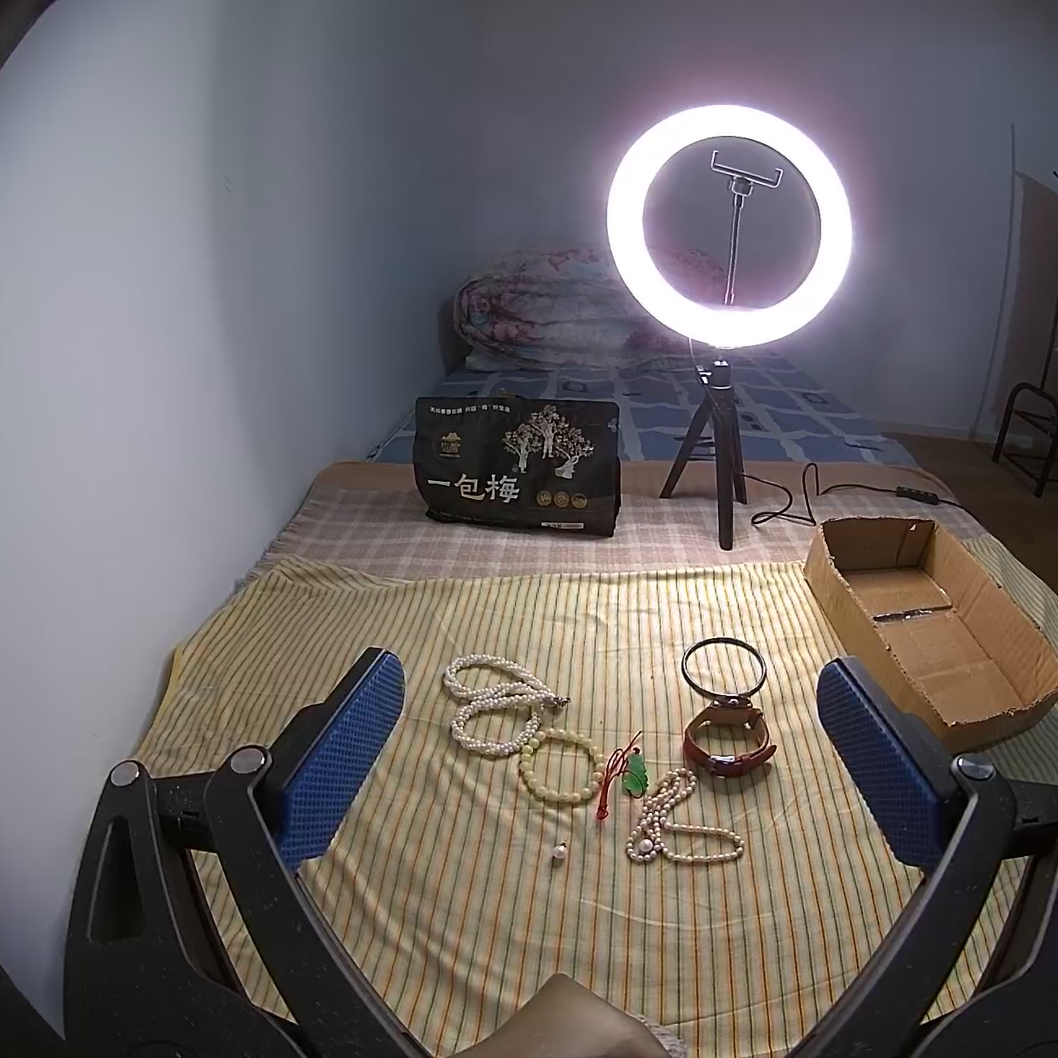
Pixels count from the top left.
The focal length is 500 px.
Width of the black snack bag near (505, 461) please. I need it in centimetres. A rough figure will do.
14 cm or so.
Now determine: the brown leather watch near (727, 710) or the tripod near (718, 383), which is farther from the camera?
I'd go with the tripod.
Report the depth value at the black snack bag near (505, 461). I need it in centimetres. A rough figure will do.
Approximately 54 cm.
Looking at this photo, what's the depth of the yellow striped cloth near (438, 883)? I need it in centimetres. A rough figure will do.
The depth is 23 cm.
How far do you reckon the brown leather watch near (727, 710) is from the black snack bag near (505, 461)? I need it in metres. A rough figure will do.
They're about 0.35 m apart.
